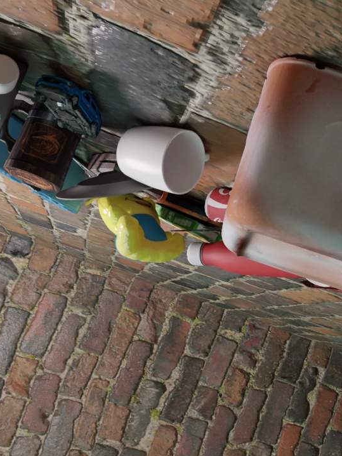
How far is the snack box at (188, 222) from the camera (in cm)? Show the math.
Edge pixels: (156, 212), (221, 239)
Real span across the view ≈ 14.0 cm
Span in the image = √((221 − 156)² + (239 − 212)²) = 70 px
Focal length ≈ 580 px
Depth = focal length × real span ÷ span in the image = 580 × 14.0 ÷ 70 = 116.0 cm
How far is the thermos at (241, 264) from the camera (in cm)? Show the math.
Edge pixels: (186, 254), (299, 276)
Real span across the view ≈ 20.4 cm
Span in the image = √((299 − 186)² + (276 − 254)²) = 115 px
Depth = focal length × real span ÷ span in the image = 580 × 20.4 ÷ 115 = 102.9 cm
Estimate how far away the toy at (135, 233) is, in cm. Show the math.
Edge pixels: (108, 196), (166, 261)
Real span across the view ≈ 15.6 cm
Span in the image = √((166 − 108)² + (261 − 196)²) = 87 px
Depth = focal length × real span ÷ span in the image = 580 × 15.6 ÷ 87 = 104.0 cm
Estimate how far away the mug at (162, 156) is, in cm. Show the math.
Edge pixels: (116, 159), (208, 159)
Real span across the view ≈ 12.0 cm
Span in the image = 208 − 116 = 92 px
Depth = focal length × real span ÷ span in the image = 580 × 12.0 ÷ 92 = 75.7 cm
